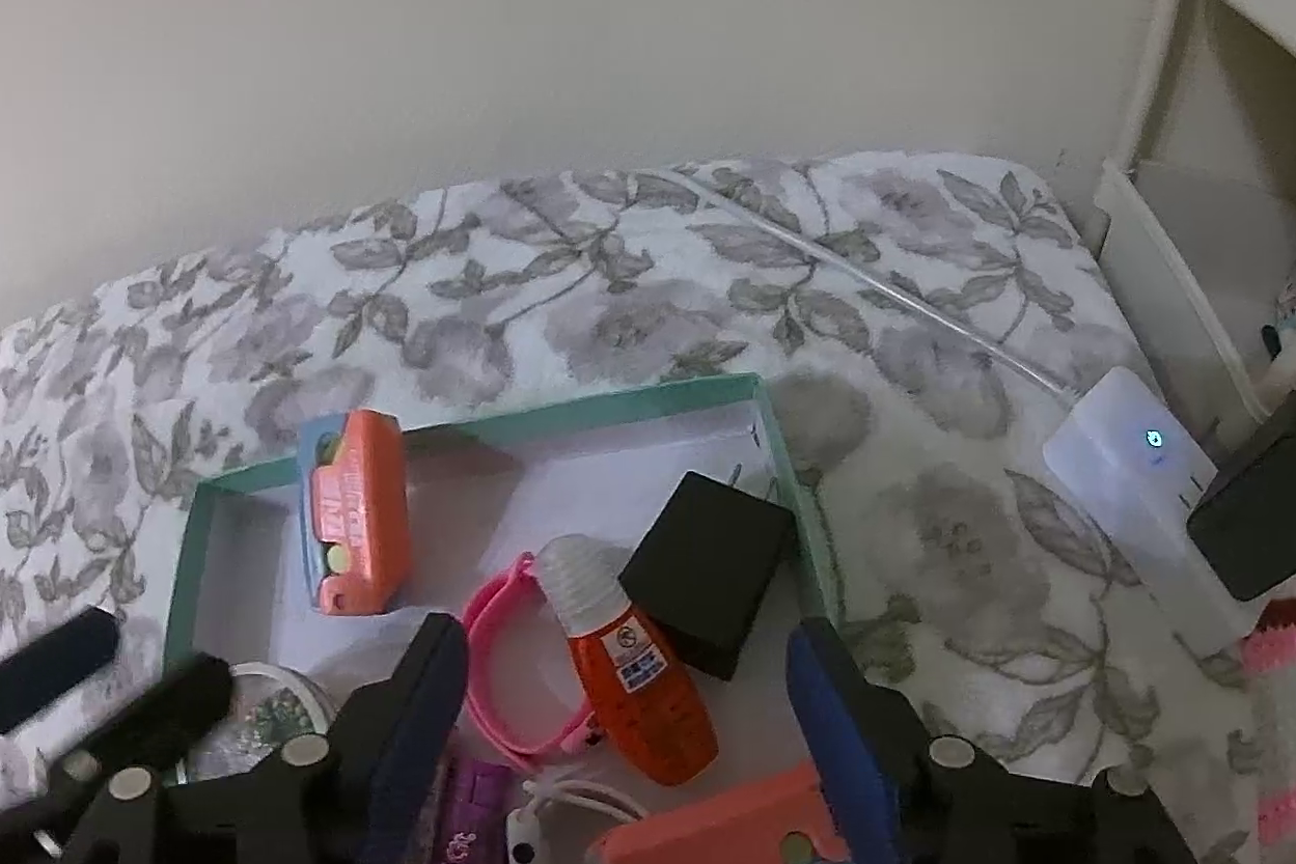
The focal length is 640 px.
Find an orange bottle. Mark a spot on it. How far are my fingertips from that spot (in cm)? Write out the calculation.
Where the fingertips would meet: pixel (627, 632), depth: about 12.9 cm
Orange bottle: pixel (642, 692), depth: about 15.7 cm
Forward = object depth - fingertip depth = 15.7 - 12.9 = 2.8 cm
Right of the fingertips: about 0.4 cm
Down from the fingertips: about 2.4 cm
Total distance = sqrt(forward^2 + right^2 + down^2) = sqrt(2.8^2 + 0.4^2 + 2.4^2) = 3.7 cm
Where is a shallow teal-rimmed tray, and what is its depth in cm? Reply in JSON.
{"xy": [501, 480], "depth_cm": 23.5}
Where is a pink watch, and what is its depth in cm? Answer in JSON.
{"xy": [507, 661], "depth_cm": 19.9}
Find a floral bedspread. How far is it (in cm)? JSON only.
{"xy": [922, 267], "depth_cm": 27.1}
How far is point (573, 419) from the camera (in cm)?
22.3
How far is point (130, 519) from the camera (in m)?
0.258
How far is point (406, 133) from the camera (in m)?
0.336
